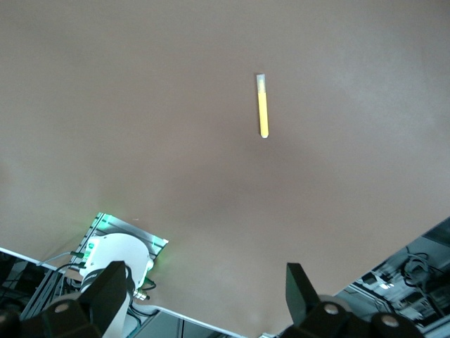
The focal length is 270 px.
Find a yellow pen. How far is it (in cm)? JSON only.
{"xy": [262, 106], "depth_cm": 55.7}
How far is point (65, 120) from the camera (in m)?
0.562
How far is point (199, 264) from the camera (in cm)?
79.7
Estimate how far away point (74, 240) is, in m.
0.733
